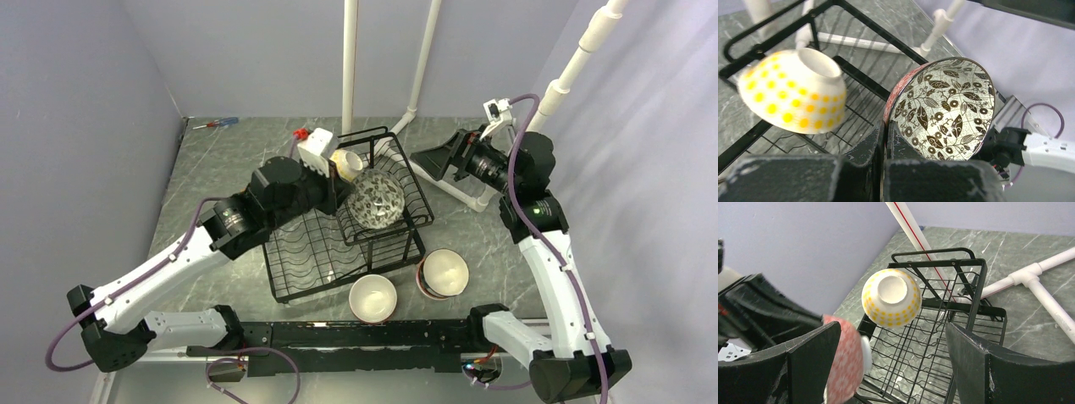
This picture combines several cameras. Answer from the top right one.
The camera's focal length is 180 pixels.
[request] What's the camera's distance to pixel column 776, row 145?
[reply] 39.0 centimeters or so.
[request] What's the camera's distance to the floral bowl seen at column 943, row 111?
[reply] 20.6 centimeters or so.
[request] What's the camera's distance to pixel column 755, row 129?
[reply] 34.2 centimeters or so.
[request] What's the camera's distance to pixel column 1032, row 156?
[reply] 39.2 centimeters or so.
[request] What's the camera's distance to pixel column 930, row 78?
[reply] 18.8 centimeters or so.
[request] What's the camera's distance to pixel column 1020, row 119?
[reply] 65.6 centimeters or so.
